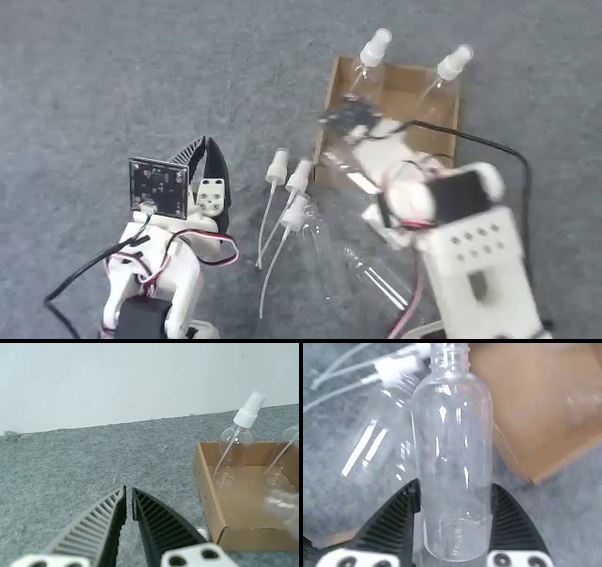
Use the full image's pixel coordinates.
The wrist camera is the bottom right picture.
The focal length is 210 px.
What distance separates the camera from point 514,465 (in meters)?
0.217

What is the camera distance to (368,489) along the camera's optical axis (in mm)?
226

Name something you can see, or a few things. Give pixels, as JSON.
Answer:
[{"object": "clear bottle", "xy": [453, 436]}]

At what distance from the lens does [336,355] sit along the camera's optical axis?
0.205 meters

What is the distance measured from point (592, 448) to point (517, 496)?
10.6 centimetres

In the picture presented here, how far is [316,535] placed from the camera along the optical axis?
22.3 centimetres

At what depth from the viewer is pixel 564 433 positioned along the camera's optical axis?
0.254 m

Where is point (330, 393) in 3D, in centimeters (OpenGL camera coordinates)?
(-12.6, 6.2, -21.0)

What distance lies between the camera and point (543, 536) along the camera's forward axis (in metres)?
0.261

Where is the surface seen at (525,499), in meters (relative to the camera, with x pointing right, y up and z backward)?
(0.081, -0.052, -0.250)

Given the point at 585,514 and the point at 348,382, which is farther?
the point at 585,514

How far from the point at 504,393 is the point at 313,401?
7.80 inches

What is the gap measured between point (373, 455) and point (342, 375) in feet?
0.278

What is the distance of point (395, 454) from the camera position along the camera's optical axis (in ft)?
0.743

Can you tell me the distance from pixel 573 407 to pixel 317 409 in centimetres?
28.0

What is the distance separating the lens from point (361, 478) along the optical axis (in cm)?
22.3
